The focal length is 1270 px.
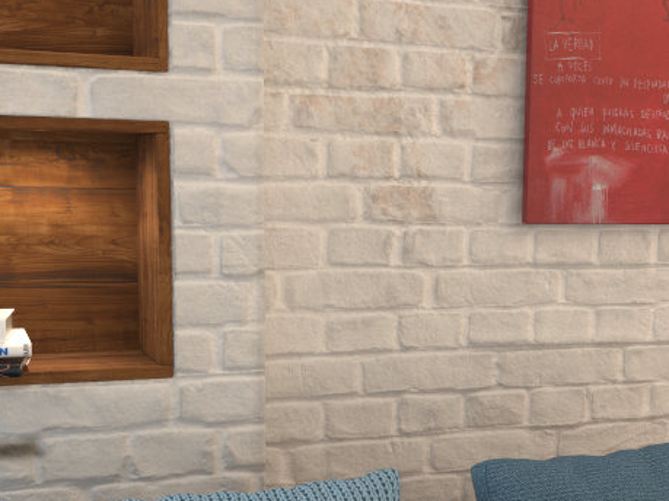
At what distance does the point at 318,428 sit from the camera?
2162mm

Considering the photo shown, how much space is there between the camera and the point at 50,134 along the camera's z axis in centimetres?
200

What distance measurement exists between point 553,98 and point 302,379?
2.15 feet

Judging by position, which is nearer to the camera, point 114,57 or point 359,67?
point 114,57

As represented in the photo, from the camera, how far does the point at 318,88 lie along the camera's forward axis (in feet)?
6.98

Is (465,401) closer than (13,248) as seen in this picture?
No

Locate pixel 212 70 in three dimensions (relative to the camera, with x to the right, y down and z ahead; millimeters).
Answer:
(-172, -255, 1893)

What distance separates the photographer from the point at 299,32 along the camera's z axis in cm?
211

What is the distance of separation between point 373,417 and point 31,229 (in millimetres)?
640

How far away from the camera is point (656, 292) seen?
236 cm

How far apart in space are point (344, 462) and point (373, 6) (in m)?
0.77

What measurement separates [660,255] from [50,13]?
115cm

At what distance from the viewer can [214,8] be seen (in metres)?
1.89

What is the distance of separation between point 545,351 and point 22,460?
3.10 ft

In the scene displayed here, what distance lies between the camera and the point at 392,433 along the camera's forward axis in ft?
7.23

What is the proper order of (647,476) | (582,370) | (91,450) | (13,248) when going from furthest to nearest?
1. (582,370)
2. (13,248)
3. (91,450)
4. (647,476)

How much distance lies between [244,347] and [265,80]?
45 centimetres

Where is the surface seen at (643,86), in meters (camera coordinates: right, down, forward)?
(0.56, -0.30, 2.28)

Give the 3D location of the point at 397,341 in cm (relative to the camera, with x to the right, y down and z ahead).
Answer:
(11, 16, 220)

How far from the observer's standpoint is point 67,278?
79.5 inches

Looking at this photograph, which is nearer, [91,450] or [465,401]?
[91,450]

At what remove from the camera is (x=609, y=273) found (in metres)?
2.32

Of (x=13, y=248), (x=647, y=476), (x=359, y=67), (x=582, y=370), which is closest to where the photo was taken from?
(x=647, y=476)
